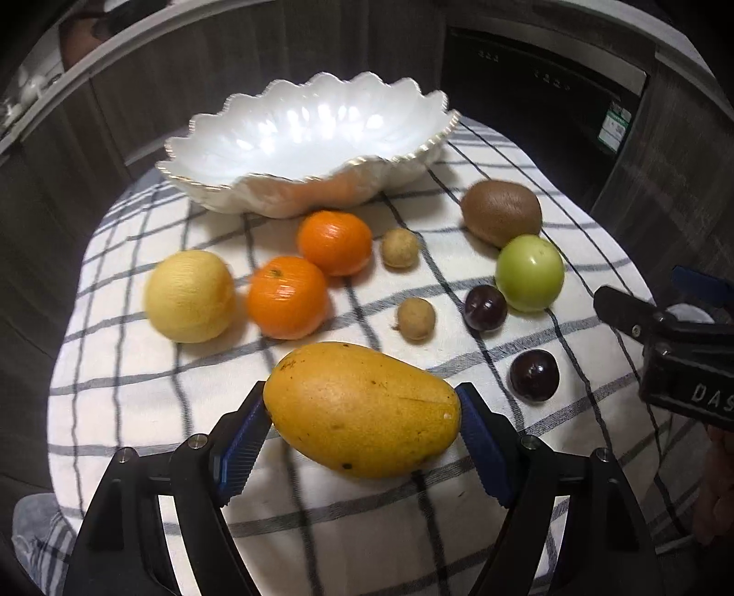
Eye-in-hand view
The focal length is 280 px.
Q: Which one's further back, the mango at (365, 407) or the bowl at (257, 183)?
1. the mango
2. the bowl
A: 2. the bowl
Q: From the camera, how far is the surface at (345, 515)?
1. 2.2 inches
2. 8.0 inches
3. 4.2 inches
A: 3. 4.2 inches
Q: Quick one: depth of the surface at (167, 188)?
1. 23.9 inches
2. 10.4 inches
3. 36.1 inches
4. 15.8 inches
A: 2. 10.4 inches
Q: Is the surface at (384, 448) more in the foreground than the surface at (148, 274)?
1. Yes
2. No
A: 1. Yes
Q: Which is closer to where the photo was taken from, the surface at (163, 207) or the surface at (571, 355)?
1. the surface at (163, 207)
2. the surface at (571, 355)
A: 2. the surface at (571, 355)
Q: What is the depth value of the surface at (146, 402)?
1. 8.1 inches
2. 2.2 inches
3. 5.2 inches
4. 3.4 inches
A: 3. 5.2 inches
